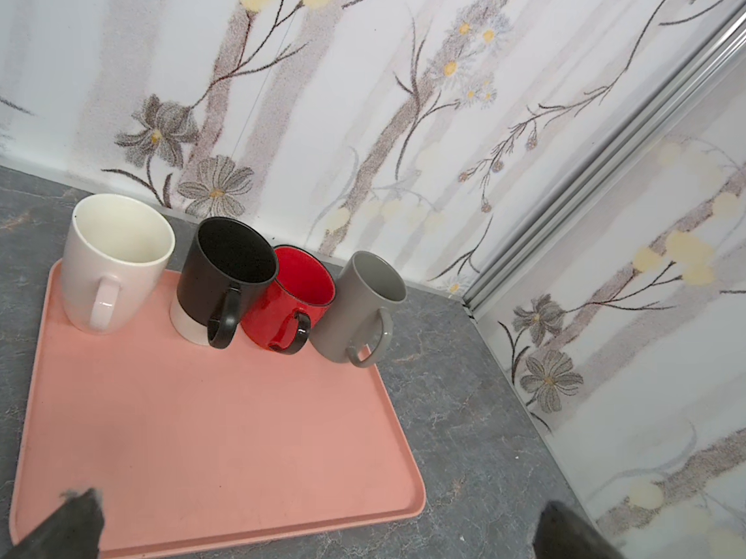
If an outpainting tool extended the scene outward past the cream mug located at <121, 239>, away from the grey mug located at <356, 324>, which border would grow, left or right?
Left

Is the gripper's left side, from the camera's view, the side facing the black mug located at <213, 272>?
Yes

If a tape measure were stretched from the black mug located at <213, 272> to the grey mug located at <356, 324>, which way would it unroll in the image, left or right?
Right

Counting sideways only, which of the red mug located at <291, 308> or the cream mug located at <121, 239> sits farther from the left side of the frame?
The red mug

